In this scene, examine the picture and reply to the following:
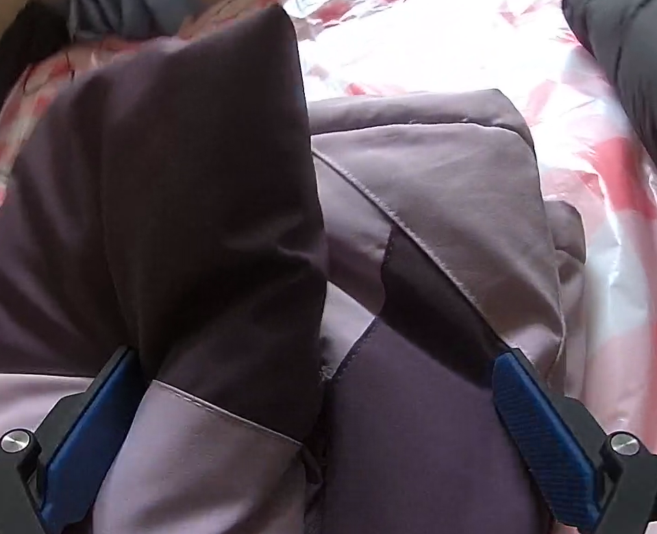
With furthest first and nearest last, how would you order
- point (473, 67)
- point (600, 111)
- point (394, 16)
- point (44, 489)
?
point (394, 16) > point (473, 67) > point (600, 111) > point (44, 489)

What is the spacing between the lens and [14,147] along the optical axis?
2.200ft

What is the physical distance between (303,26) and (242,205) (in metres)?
0.62

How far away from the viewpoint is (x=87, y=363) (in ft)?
0.37

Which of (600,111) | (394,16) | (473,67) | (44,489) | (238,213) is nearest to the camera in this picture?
(44,489)

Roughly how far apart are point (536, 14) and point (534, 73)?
0.16 m

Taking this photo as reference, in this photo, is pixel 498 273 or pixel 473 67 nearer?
pixel 498 273

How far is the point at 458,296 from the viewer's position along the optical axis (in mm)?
109

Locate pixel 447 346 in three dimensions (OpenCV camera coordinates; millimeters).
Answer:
(32, 22, 110)

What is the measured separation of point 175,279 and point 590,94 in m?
0.31

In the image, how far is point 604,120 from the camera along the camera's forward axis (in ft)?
0.73

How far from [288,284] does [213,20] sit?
932mm

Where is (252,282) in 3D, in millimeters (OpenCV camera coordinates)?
(-17, 3, 93)

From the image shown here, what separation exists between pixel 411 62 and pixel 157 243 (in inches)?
15.30

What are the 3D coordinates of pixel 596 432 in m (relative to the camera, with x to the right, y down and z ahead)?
(0.054, 0.035, 0.069)

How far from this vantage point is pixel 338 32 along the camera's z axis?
1.803 feet

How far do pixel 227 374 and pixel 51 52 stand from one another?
3.807ft

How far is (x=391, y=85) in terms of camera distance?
1.224ft

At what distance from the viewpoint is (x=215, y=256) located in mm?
91

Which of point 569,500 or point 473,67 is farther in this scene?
point 473,67

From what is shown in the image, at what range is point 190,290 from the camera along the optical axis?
0.09m

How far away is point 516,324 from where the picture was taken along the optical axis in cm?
10.9
